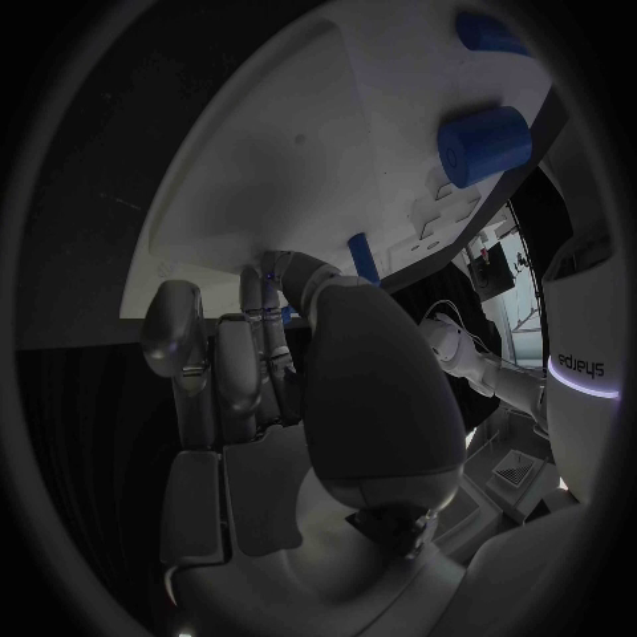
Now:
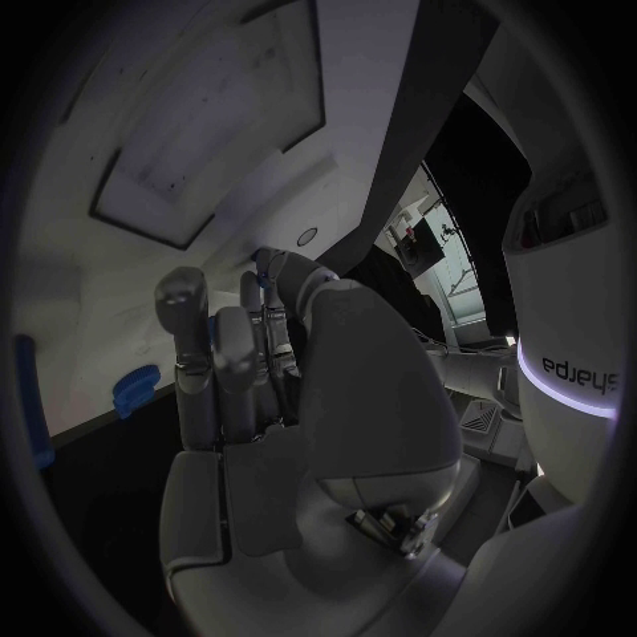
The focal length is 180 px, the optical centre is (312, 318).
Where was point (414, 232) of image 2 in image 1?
[488, 255]
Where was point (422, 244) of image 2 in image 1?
[494, 268]
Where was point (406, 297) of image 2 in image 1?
[471, 319]
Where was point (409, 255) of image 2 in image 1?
[480, 276]
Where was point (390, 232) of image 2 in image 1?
[465, 250]
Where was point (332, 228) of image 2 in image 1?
[441, 244]
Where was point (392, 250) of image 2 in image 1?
[465, 267]
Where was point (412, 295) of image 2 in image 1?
[477, 317]
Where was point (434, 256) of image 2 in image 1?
[504, 283]
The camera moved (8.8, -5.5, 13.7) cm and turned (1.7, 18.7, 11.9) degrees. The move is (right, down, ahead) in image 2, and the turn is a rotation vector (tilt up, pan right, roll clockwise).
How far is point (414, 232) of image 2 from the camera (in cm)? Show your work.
In image 1: (488, 255)
Lens distortion: too large to triangulate
Depth by eye ≈ 135.9 cm
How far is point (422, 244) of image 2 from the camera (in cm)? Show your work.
In image 1: (494, 268)
Lens distortion: too large to triangulate
Depth by eye ≈ 135.0 cm
